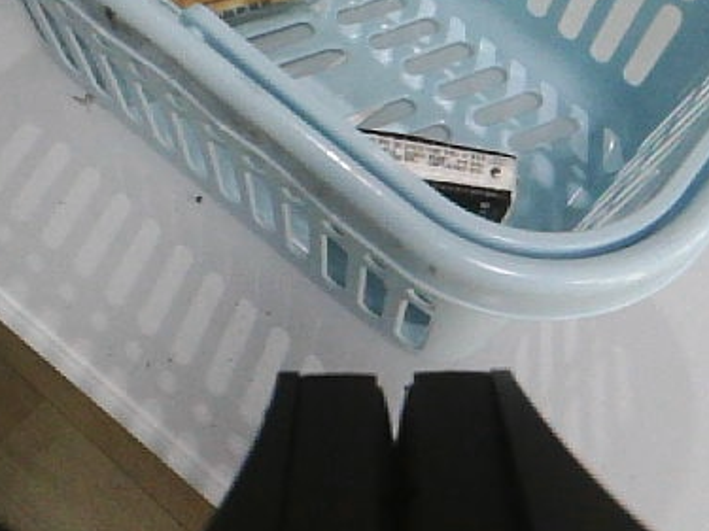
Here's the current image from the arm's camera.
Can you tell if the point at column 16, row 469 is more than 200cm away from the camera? nope
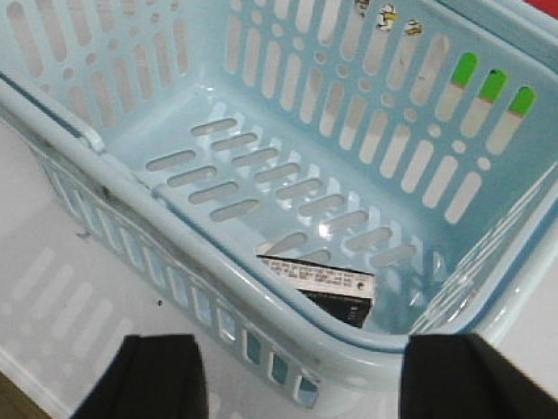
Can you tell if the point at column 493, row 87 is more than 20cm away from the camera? yep
